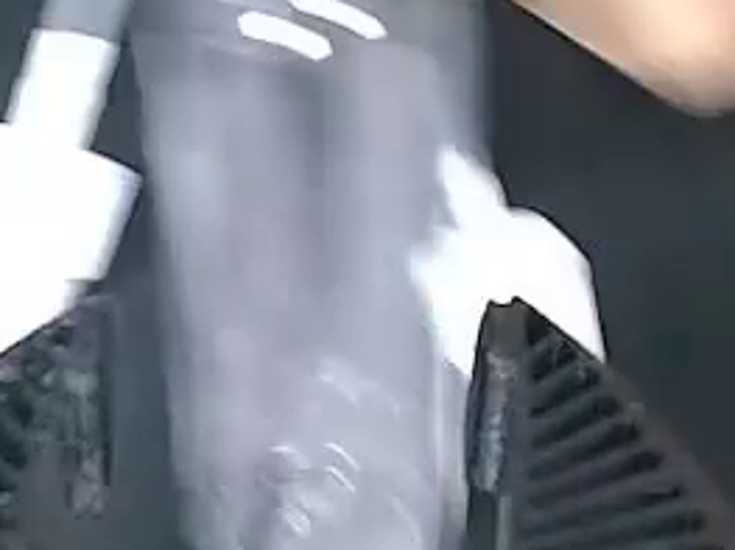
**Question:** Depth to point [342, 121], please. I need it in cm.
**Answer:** 19.8 centimetres

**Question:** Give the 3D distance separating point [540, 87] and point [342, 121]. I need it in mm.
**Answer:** 33 millimetres

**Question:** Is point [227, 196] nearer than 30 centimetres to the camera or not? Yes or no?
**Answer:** yes

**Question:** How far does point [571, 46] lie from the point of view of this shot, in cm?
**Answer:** 20.5 centimetres

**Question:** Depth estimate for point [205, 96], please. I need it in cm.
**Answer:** 19.3 centimetres

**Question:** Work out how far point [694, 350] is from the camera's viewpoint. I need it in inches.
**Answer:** 9.0 inches

